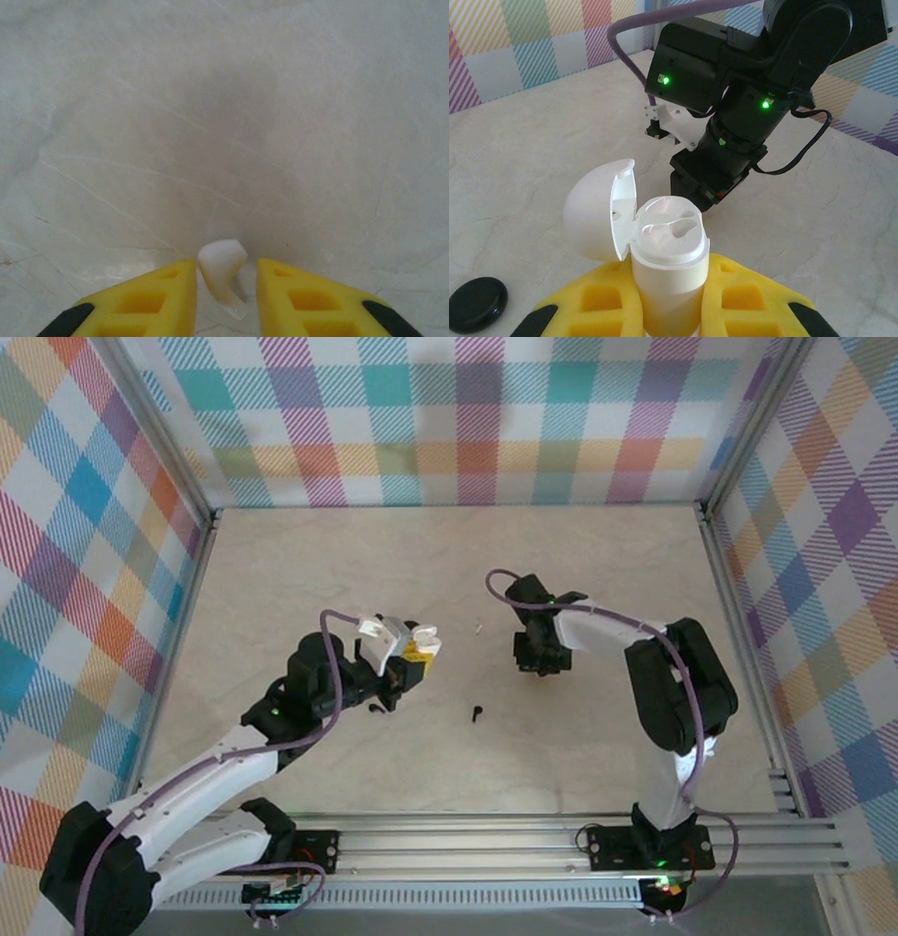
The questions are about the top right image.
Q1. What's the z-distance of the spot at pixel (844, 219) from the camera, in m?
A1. ~0.401 m

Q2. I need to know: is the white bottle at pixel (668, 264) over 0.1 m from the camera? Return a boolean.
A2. False

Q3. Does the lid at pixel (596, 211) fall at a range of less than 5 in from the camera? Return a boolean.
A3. True

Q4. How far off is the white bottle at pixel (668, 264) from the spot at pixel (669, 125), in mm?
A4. ~261 mm

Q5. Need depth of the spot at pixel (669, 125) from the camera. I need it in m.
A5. ~0.315 m

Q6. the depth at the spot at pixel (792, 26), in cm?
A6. ~17.6 cm

